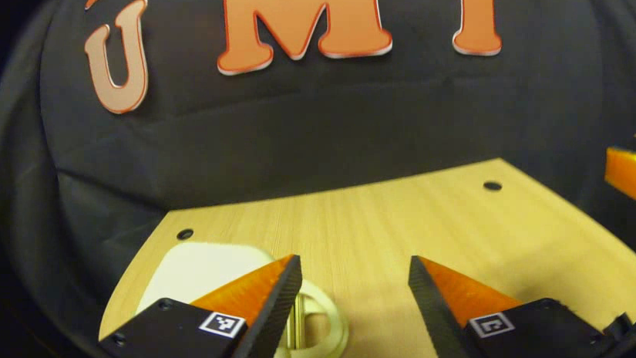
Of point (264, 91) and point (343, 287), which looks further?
point (264, 91)

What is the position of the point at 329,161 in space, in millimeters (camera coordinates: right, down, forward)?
(30, -51, 638)

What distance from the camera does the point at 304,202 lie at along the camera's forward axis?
0.68 metres

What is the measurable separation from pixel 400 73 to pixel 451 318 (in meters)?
0.55

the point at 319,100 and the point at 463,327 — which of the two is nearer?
the point at 463,327

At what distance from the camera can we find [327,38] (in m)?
0.44

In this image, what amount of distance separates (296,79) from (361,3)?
244 millimetres

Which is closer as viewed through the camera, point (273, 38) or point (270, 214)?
point (273, 38)

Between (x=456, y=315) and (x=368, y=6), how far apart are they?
0.58 m

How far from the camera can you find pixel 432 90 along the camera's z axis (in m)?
0.51

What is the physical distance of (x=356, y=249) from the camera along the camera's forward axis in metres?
0.51

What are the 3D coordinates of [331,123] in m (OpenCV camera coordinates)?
(0.031, -0.150, 0.571)

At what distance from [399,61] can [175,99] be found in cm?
54.9

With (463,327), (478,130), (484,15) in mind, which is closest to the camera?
(463,327)

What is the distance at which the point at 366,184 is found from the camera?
692mm

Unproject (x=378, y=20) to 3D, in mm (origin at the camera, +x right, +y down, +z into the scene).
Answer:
(117, -382, 412)

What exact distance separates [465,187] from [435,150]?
145mm

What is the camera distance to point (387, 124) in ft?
1.87

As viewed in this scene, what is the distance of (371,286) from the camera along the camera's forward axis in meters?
0.42

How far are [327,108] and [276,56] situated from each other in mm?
180

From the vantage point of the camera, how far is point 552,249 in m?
0.32

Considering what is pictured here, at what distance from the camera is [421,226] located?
1.692 feet

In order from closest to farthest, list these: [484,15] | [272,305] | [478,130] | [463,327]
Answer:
1. [463,327]
2. [272,305]
3. [484,15]
4. [478,130]
